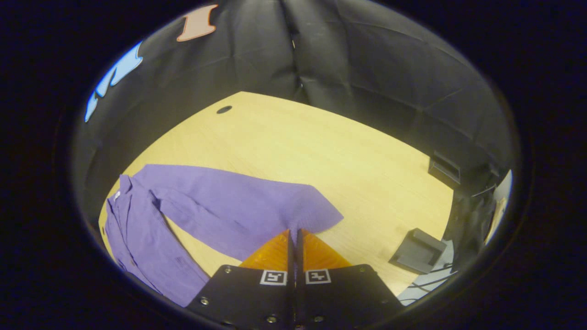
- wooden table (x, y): <321, 146>
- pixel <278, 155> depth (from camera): 24.0 centimeters
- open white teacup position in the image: can't see any open white teacup
